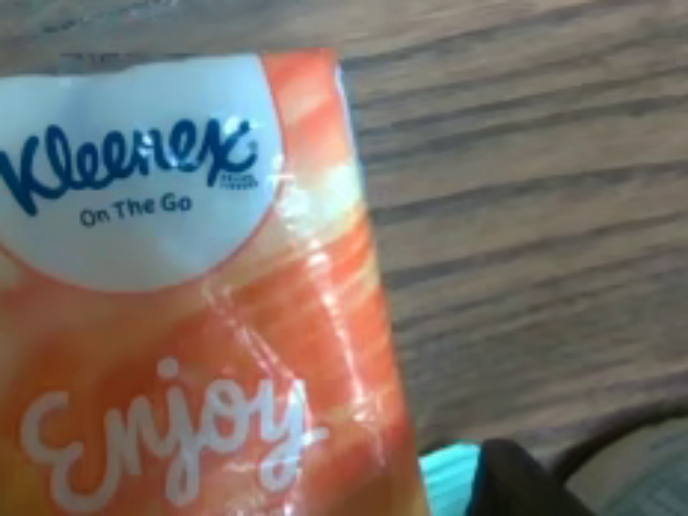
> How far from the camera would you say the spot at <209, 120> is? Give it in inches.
Roughly 4.1 inches from the viewpoint.
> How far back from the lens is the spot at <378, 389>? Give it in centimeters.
The depth is 10.5 centimeters.
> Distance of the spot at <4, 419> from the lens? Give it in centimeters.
It's about 9.7 centimeters away.
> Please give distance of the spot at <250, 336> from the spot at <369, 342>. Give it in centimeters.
About 1.3 centimeters, straight-line.
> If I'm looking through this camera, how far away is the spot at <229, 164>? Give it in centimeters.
Roughly 10.4 centimeters from the viewpoint.
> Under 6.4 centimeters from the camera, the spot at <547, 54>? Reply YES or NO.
NO
